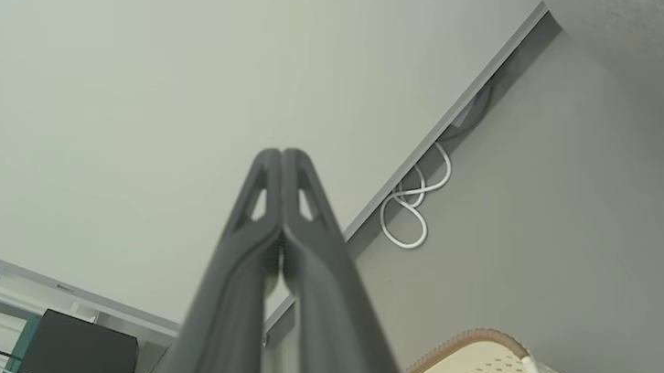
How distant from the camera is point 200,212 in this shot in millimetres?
814

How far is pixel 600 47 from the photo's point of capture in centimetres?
34.0

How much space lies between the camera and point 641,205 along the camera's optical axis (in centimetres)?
54.5

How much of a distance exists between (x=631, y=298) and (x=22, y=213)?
0.913 metres

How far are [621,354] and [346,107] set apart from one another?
1.549 ft

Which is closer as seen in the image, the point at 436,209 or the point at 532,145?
the point at 532,145

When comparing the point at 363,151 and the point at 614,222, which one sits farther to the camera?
the point at 363,151

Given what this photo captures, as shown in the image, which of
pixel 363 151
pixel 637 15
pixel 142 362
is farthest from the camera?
pixel 142 362

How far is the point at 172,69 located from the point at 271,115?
0.567 feet

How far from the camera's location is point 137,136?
0.705 meters

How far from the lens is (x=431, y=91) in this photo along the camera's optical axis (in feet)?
2.442

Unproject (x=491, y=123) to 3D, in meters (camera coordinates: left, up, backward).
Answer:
(-0.272, 0.110, -0.792)

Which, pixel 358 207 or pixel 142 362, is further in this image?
pixel 142 362

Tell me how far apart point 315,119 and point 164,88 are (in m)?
0.248

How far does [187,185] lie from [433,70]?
46.2cm

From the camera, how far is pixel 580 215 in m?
0.603

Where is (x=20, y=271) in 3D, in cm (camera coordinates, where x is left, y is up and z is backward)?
(61.0, -16.9, -82.9)

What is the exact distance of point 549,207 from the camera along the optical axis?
64.3 centimetres

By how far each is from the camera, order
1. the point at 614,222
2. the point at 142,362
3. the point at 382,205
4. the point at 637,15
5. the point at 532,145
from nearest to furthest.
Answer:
the point at 637,15, the point at 614,222, the point at 532,145, the point at 382,205, the point at 142,362

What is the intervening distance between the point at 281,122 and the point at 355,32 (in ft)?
0.620

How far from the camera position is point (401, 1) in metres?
0.649

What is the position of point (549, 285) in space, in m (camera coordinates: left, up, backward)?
(-0.269, -0.122, -0.601)

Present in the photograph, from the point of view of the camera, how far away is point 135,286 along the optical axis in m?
0.898
